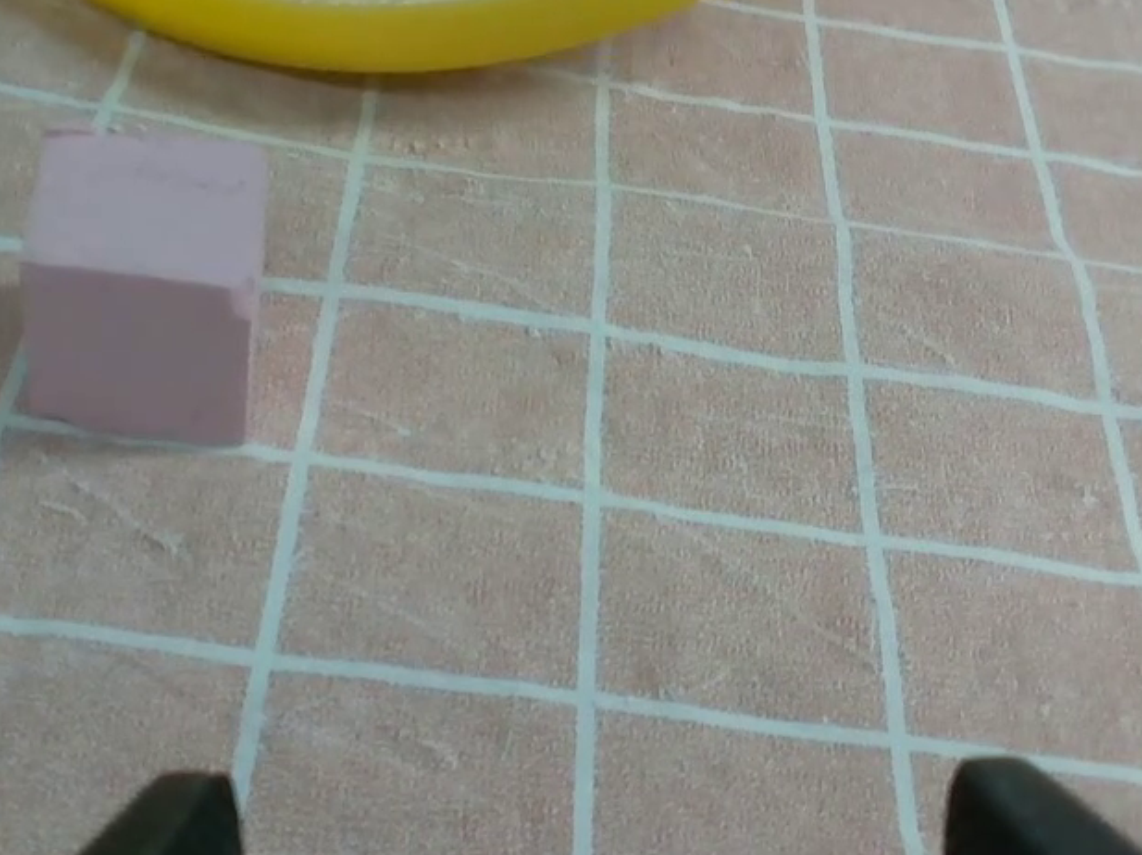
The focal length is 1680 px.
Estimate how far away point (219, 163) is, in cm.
26.6
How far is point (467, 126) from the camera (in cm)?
34.0
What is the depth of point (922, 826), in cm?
24.5
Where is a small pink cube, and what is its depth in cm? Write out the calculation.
Position in the image: (145, 215)
Opposite edges: (127, 434), (153, 137)
Size in pixels = √((153 − 127)² + (434 − 137)²) = 298 px
Actual size ≈ 4.7 cm
Depth = focal length × actual size / size in pixels = 1680 × 4.7 / 298 = 26.5 cm
